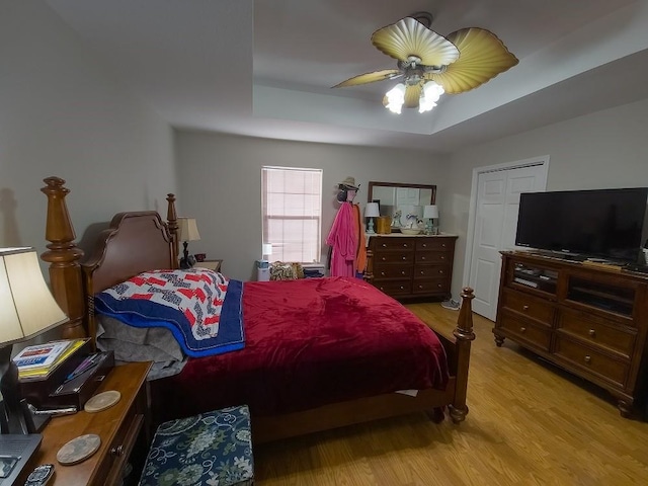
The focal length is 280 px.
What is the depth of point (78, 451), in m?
0.739
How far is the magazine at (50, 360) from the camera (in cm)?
84.4
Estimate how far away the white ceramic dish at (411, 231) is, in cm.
418.4
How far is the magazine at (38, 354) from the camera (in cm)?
90.5
